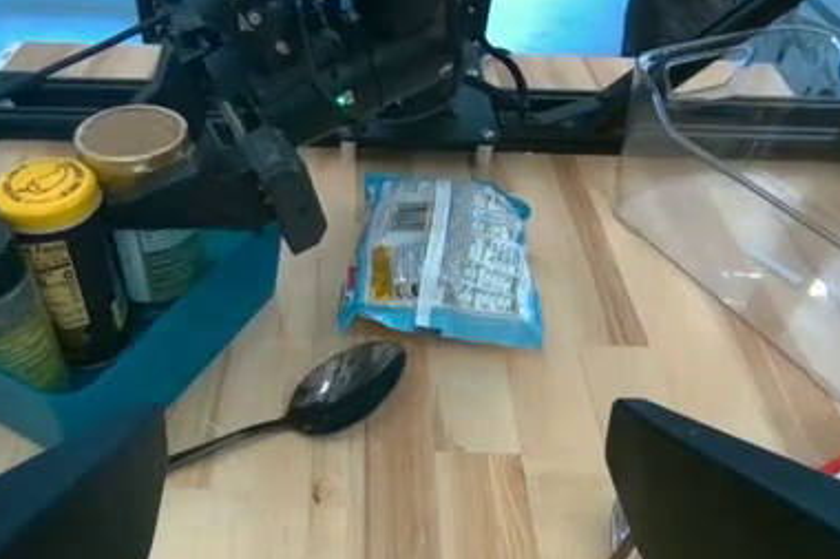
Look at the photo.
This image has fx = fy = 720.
Operator: Which direction and how far sideways to align the fingertips with the beef flavor ramen packet at 441,272?
Robot: Right by 0.050 metres.
Operator: What's the approach-axis offset to the beef flavor ramen packet at 441,272 from the fingertips?
Robot: 0.297 metres.
